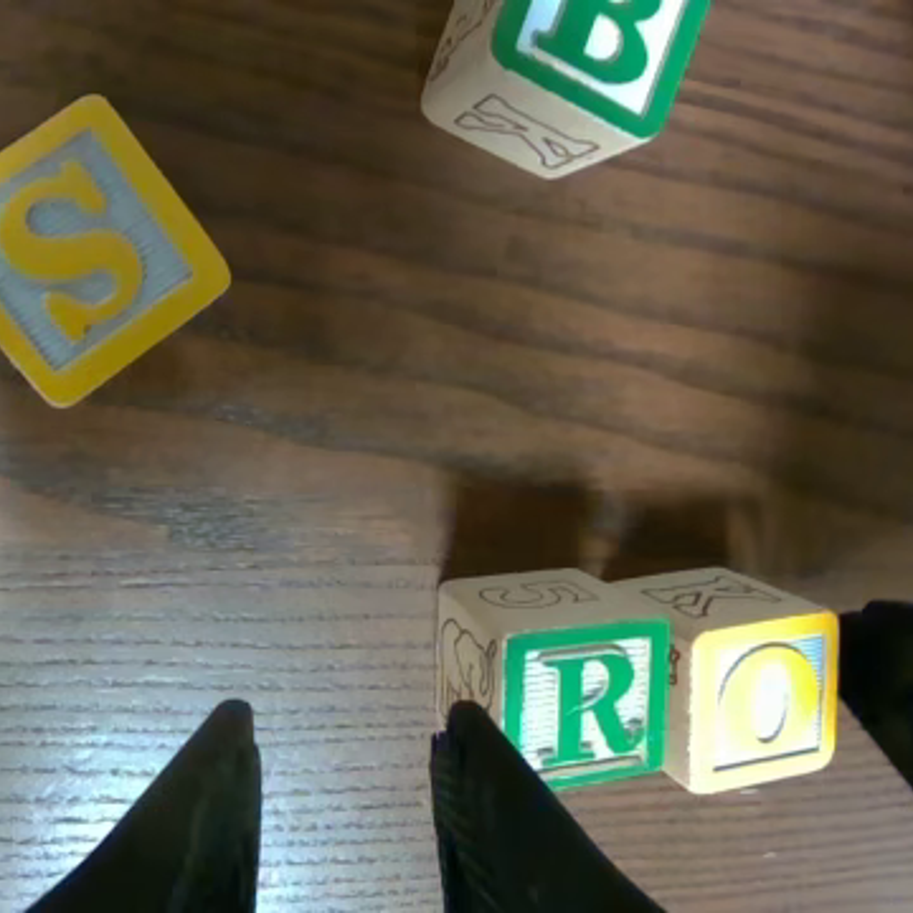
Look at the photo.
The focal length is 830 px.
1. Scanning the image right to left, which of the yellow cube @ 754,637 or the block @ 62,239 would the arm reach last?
the block
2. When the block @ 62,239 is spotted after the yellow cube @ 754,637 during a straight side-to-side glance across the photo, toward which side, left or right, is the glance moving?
left
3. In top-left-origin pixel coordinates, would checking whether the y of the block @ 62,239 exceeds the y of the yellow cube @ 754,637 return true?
no
